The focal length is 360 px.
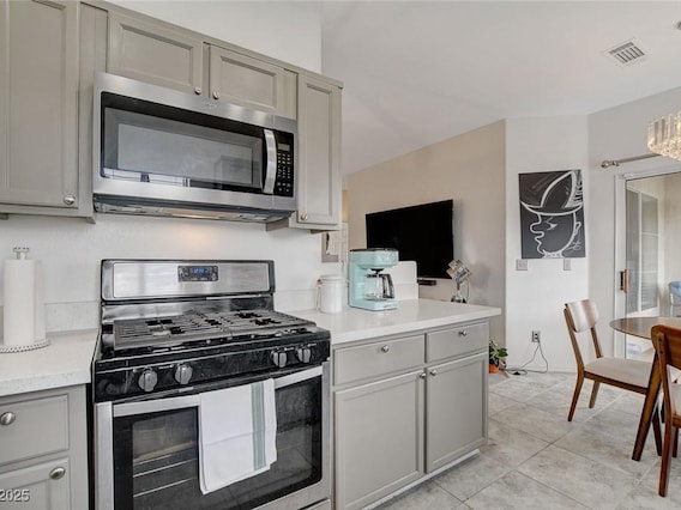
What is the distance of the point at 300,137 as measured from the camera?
192 centimetres

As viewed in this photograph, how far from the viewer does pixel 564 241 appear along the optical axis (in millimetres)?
3781

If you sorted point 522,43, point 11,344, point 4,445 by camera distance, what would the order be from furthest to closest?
point 522,43
point 11,344
point 4,445

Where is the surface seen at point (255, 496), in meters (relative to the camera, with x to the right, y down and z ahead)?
(-0.31, 0.90, 1.36)

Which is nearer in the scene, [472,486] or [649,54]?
[472,486]

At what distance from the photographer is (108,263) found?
163cm

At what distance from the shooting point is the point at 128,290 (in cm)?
165

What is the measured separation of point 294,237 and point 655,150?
8.80ft

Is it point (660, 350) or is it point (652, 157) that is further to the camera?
point (652, 157)

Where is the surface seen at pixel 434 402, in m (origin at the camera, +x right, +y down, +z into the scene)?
(0.50, 0.78, 1.90)

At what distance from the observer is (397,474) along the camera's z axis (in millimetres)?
1779

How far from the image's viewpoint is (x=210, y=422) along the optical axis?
1211 millimetres

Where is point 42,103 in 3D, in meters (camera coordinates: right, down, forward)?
(-1.09, -0.56, 1.34)

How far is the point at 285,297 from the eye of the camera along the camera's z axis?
213cm

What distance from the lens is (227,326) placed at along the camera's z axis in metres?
1.48

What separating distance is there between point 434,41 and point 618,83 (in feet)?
6.10

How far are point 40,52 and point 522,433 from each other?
3312 mm

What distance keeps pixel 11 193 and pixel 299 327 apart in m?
1.14

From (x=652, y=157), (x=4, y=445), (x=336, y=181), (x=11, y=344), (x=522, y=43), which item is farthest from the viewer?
(x=652, y=157)

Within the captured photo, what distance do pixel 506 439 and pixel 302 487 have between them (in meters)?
1.63

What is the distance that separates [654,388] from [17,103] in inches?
132

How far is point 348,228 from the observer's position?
22.3ft

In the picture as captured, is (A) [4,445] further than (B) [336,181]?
No
